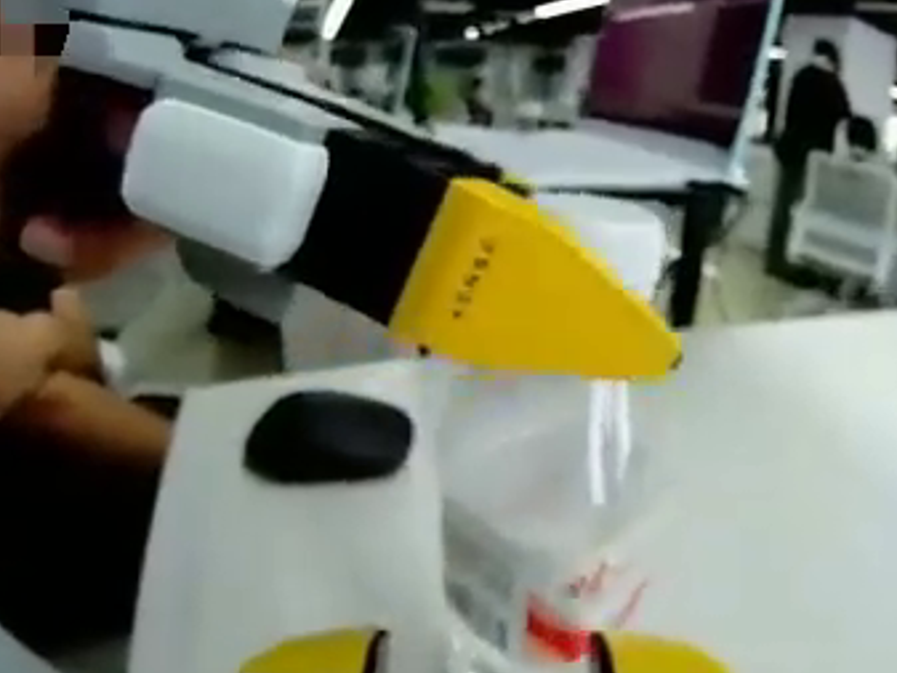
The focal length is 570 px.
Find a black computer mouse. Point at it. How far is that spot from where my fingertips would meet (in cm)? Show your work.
Where the fingertips would meet: at (524, 614), depth ~ 12.8 cm
Black computer mouse: at (320, 434), depth ~ 30.8 cm
Forward = object depth - fingertip depth = 30.8 - 12.8 = 18.0 cm
Right of the fingertips ~ -10.0 cm
Down from the fingertips ~ -2.7 cm
Total distance = sqrt(forward**2 + right**2 + down**2) = sqrt(18.0**2 + (-10.0)**2 + (-2.7)**2) = 20.8 cm
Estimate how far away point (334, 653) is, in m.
0.10
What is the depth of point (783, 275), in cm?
301.2
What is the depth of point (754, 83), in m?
0.38
